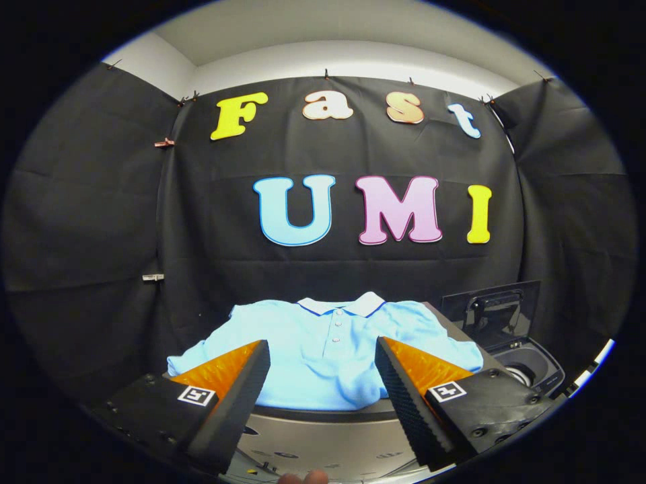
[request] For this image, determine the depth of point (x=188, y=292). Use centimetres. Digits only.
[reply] 89.7
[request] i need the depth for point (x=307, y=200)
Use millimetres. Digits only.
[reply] 899
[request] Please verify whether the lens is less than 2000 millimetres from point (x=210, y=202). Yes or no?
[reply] Yes.
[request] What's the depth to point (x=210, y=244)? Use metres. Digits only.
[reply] 0.917
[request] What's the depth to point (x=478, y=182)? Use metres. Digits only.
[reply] 0.859
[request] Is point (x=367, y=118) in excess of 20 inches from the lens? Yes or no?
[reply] Yes.
